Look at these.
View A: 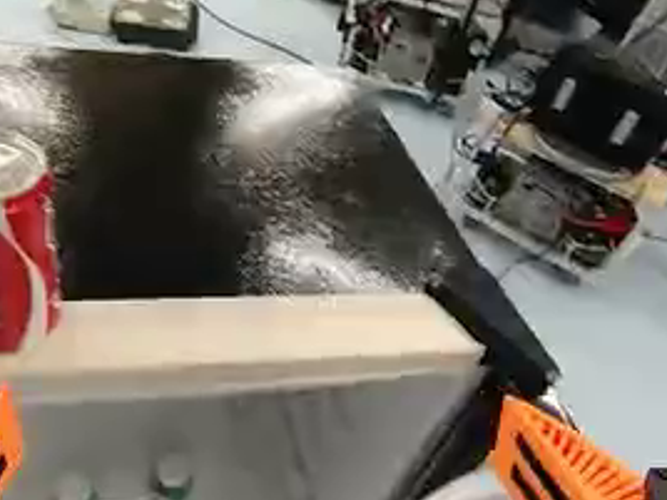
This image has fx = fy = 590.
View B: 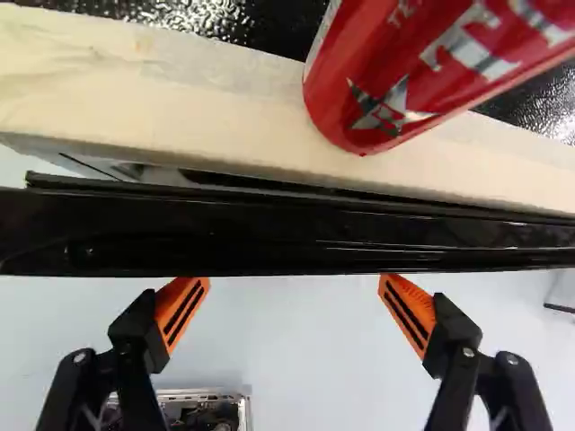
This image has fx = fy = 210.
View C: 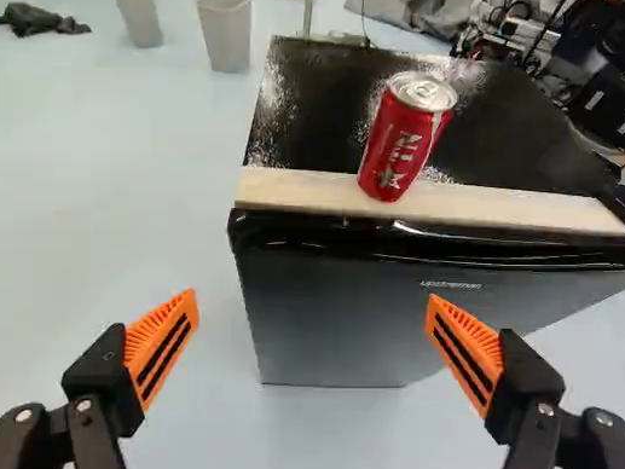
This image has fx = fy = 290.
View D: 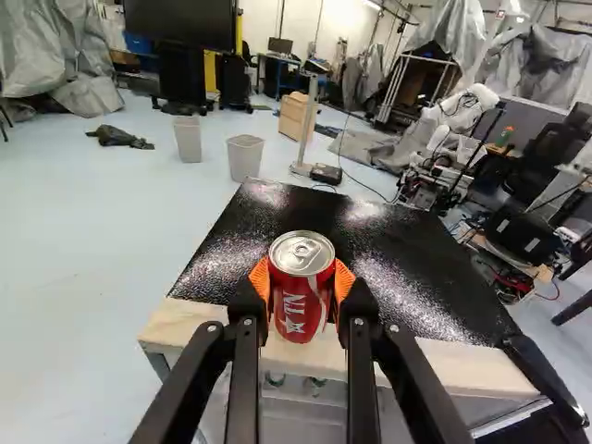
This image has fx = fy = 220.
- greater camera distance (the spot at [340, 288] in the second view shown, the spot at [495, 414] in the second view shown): the spot at [340, 288] in the second view shown
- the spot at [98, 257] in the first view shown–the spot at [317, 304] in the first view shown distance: 0.143 m
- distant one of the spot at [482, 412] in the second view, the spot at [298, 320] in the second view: the spot at [482, 412] in the second view
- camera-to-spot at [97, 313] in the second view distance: 0.726 m
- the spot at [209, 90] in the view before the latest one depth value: 1.816 m
